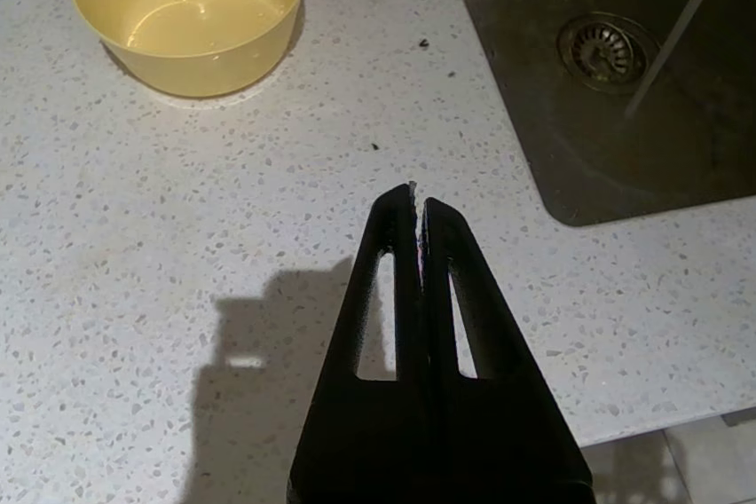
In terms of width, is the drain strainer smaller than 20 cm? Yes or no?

yes

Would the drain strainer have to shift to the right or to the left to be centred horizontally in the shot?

left

